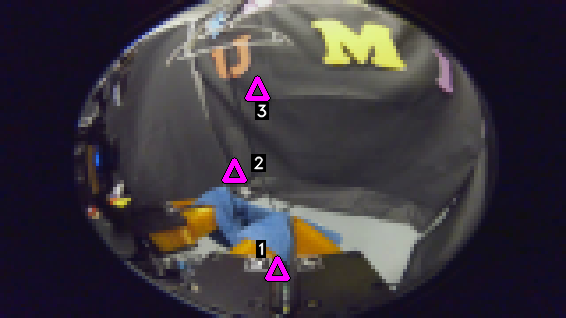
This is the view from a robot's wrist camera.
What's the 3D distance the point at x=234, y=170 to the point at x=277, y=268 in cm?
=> 104.4 centimetres
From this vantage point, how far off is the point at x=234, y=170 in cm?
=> 103.6 centimetres
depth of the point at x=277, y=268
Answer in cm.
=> 6.3 centimetres
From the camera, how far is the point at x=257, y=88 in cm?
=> 62.2 centimetres
